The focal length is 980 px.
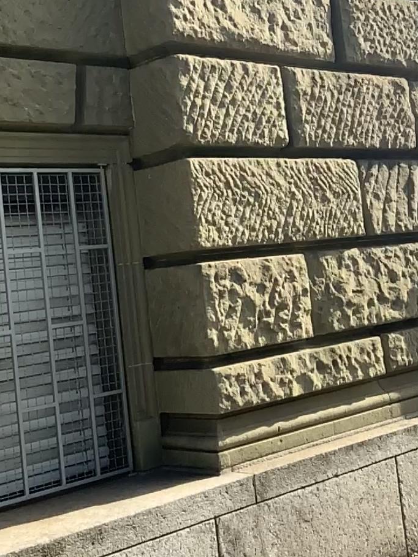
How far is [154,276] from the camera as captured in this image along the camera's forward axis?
487cm

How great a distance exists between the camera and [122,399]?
16.5 feet

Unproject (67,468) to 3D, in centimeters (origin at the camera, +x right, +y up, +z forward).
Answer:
(-68, -91, 481)

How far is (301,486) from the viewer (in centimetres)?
474

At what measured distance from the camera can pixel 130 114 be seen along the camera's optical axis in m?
4.83

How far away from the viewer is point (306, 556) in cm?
476

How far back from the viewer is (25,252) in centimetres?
472

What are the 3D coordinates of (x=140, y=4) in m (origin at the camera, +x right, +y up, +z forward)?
(-0.34, 1.35, 4.80)

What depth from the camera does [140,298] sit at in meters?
4.91

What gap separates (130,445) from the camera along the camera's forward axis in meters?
5.00

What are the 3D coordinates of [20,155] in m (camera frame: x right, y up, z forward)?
(-0.87, 0.57, 4.58)

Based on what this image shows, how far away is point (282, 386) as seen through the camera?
497cm
